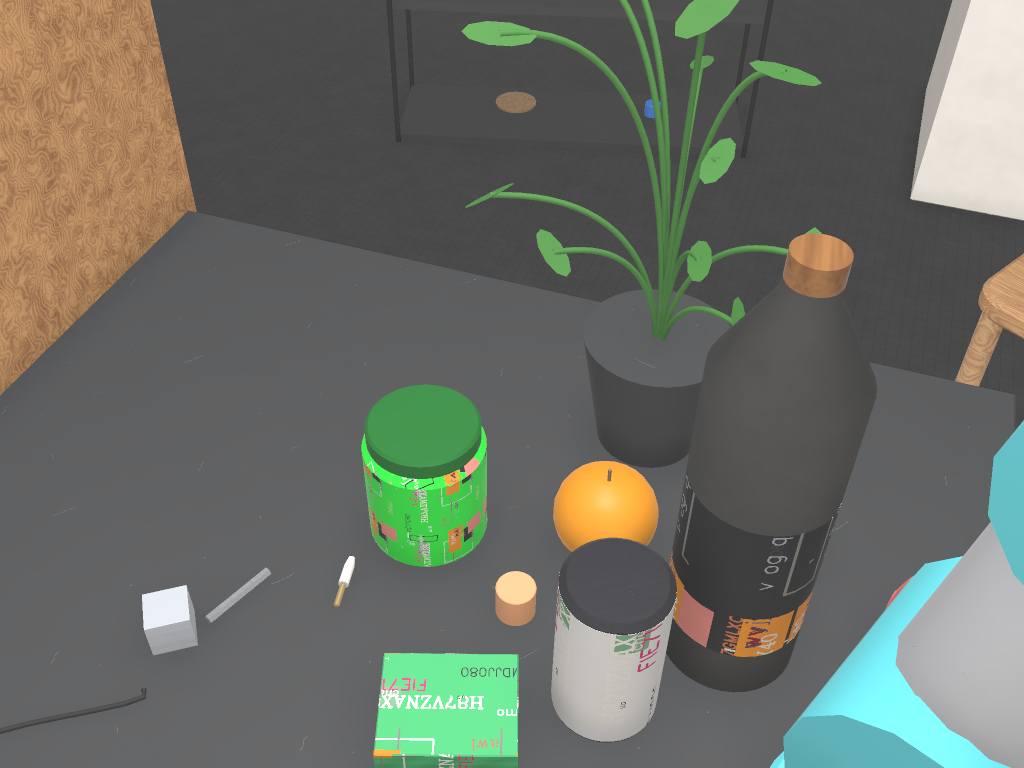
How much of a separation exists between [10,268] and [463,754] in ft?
1.747

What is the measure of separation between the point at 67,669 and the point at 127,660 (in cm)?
3.7

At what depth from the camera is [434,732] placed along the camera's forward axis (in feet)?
2.089

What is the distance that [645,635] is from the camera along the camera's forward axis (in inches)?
23.19

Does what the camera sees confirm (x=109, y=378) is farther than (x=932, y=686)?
Yes

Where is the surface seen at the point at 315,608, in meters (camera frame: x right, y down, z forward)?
(-0.133, 0.152, 0.735)

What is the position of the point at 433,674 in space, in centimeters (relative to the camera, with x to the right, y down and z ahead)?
(-4.8, 17.8, 66.5)

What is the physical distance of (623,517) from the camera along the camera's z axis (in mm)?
721

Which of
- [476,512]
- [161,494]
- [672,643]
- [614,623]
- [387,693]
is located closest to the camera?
[614,623]

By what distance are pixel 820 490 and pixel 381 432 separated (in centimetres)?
28.6

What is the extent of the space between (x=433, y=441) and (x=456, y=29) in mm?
2297

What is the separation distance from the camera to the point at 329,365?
91.5 centimetres

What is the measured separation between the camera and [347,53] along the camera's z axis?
8.823ft

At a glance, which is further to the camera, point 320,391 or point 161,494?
point 320,391

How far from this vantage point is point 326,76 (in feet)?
8.529

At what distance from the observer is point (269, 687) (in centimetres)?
69.0

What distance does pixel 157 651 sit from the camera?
27.74 inches
